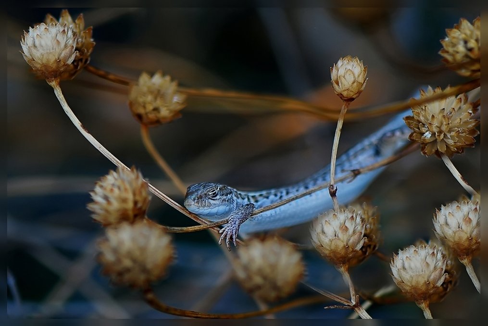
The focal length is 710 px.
To grasp the lizard, what opening width is needed (centimetres)?

1 cm

Which sits in front relative to the camera, the dry seed pod at 269,268 or the lizard?

the dry seed pod

Between the dry seed pod at 269,268 and the lizard at 304,205, what's the distance (centimetres)?

5 cm

